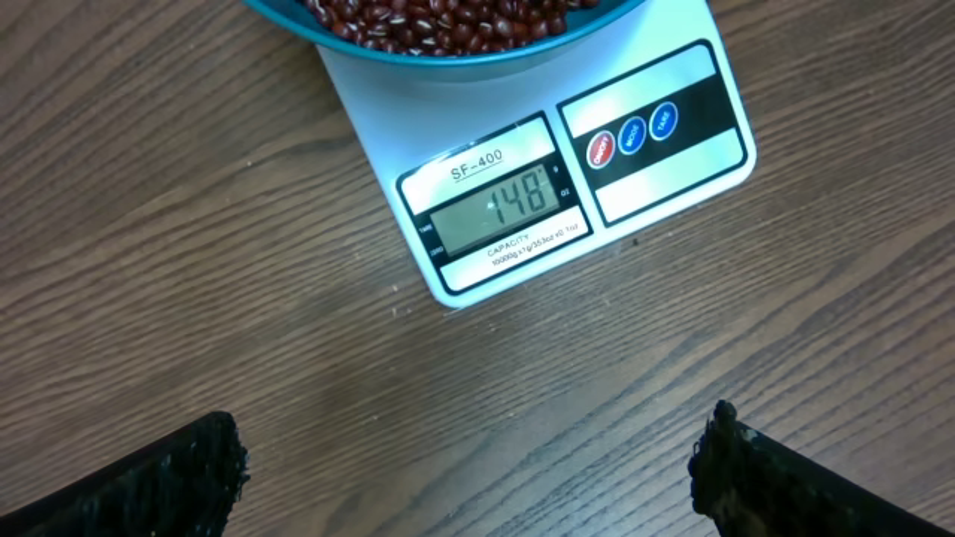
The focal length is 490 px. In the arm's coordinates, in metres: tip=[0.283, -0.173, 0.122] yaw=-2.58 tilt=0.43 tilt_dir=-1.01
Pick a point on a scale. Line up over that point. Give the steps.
Scale: at (657, 166)
Going straight down, the gripper lands at: (477, 335)
Gap right in the image ≈ 0.076 m
Gap up in the image ≈ 0.076 m
Image right, in the arm's axes = (cos(yaw), sin(yaw)) = (cos(-2.58), sin(-2.58)) = (-0.846, -0.533)
Image up, in the arm's axes = (-sin(yaw), cos(yaw)) = (0.533, -0.846)
Move = gap right · image right + gap up · image up = 0.076 · (-0.846, -0.533) + 0.076 · (0.533, -0.846) = (-0.024, -0.105) m
Goal = tip + move = (0.283, -0.173) + (-0.024, -0.105) = (0.259, -0.278) m
Length of the move = √((-0.024)² + (-0.105)²) = 0.108 m
Already lined up (within 0.02 m)? 0.108 ≥ 0.02, so no
